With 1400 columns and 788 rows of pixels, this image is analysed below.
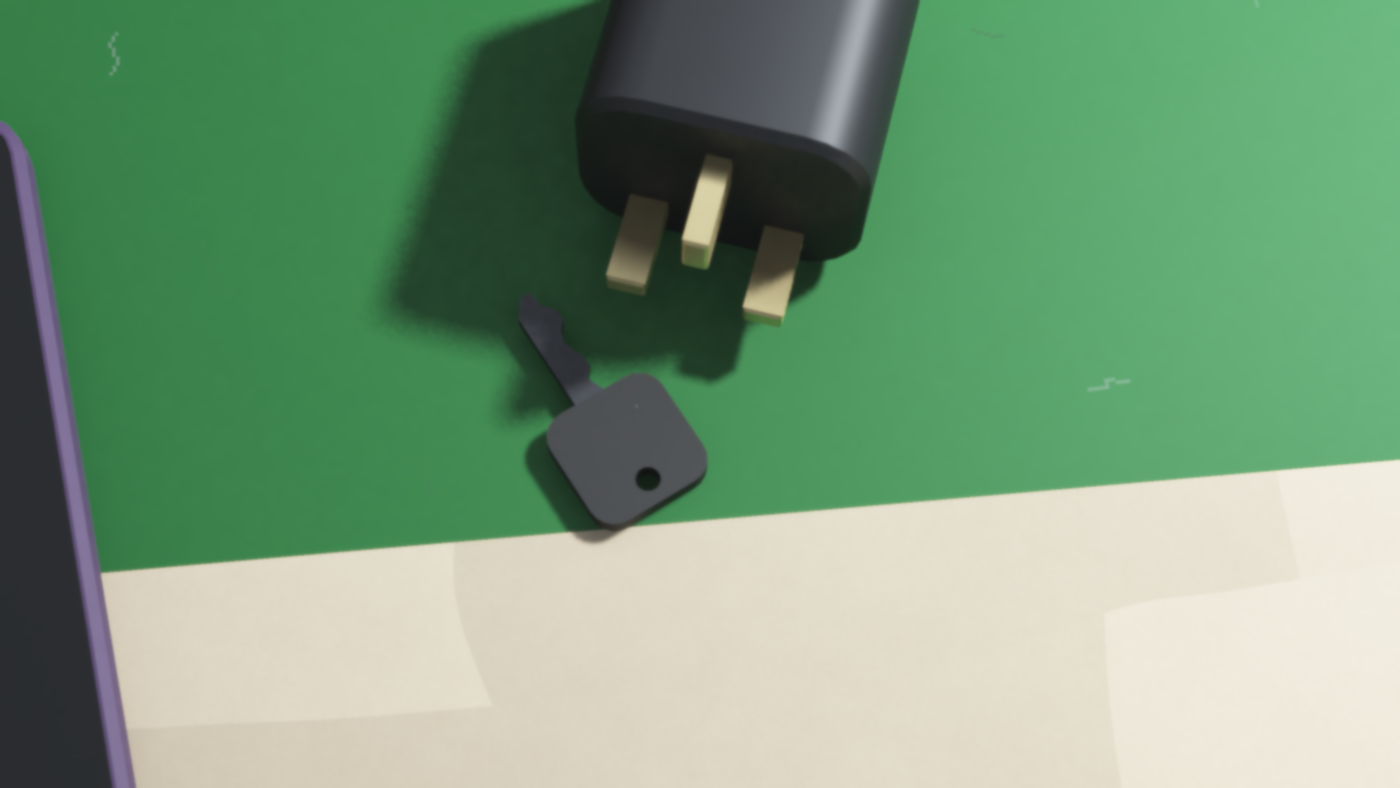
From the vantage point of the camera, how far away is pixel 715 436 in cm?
33.0

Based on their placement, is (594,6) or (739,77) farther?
(594,6)

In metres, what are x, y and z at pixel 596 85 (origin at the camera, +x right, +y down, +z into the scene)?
(-0.015, -0.046, 0.312)

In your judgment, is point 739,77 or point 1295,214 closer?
point 739,77

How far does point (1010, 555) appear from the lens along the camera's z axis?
1.061 feet

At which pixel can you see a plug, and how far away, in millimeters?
(740,130), 306 millimeters

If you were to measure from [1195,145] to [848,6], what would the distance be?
0.073 m

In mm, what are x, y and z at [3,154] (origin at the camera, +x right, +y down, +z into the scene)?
(-112, -39, 337)

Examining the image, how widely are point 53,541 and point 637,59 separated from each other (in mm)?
113

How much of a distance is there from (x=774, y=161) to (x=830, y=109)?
0.012 metres

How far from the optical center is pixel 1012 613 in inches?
12.59

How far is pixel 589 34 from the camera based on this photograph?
357 mm

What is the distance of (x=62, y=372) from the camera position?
32.6 centimetres

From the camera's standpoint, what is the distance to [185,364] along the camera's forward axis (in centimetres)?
33.3

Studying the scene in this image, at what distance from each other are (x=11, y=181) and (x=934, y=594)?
16.1cm

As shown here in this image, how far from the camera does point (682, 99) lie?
30.7 centimetres

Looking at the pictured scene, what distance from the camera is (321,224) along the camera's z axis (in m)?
0.343
